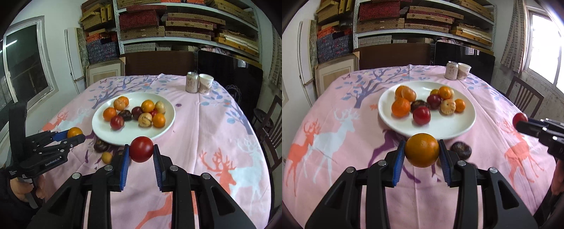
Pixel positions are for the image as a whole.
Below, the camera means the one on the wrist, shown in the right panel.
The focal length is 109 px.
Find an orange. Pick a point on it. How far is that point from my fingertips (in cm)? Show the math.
Where the fingertips would meet: pixel (421, 144), depth ≈ 13.1 cm
Orange: pixel (422, 152), depth ≈ 9.9 cm
Ahead = object depth - fingertip depth = 9.9 - 13.1 = -3.2 cm
Right of the fingertips ≈ 0.1 cm
Down from the fingertips ≈ 0.0 cm
Distance = sqrt(ahead^2 + right^2 + down^2) = sqrt((-3.2)^2 + 0.1^2 + 0.0^2) = 3.2 cm
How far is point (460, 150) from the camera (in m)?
0.184
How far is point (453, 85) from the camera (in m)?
0.466
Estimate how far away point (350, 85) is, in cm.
40.4
